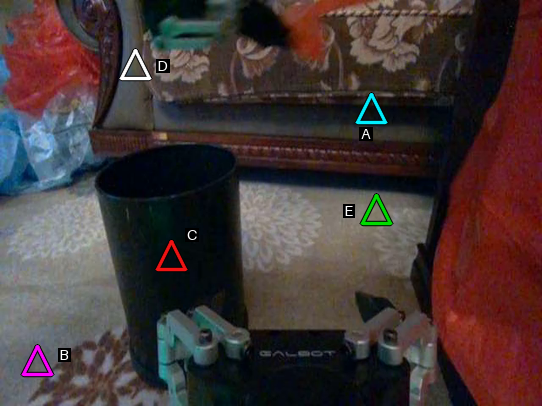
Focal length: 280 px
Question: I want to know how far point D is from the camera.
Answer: ~94.2 centimetres

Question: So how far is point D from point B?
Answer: ~73.2 centimetres

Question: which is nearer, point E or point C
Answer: point C

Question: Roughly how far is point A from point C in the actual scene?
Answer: ~72.7 centimetres

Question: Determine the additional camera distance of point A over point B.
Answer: ~37.9 centimetres

